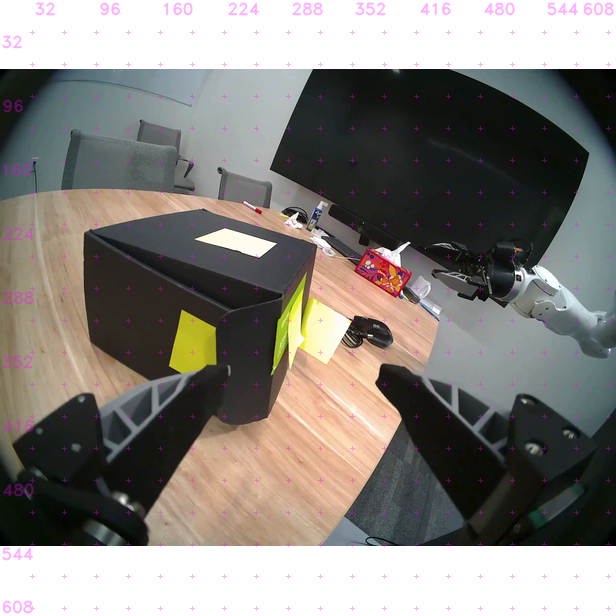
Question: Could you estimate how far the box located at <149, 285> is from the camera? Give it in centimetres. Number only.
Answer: 19.9

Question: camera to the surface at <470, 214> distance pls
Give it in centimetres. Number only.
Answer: 103.8

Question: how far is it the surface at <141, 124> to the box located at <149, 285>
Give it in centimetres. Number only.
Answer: 256.6

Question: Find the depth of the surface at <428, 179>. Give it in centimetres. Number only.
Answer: 110.0

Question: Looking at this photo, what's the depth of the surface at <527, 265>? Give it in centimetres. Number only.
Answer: 94.0

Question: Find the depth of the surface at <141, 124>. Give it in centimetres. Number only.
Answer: 167.9

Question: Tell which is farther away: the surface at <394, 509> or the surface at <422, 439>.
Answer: surface at <394, 509>

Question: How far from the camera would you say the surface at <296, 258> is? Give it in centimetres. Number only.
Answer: 27.9

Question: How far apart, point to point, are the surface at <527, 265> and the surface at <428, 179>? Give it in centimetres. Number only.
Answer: 63.5

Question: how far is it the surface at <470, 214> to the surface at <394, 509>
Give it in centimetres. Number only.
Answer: 148.8

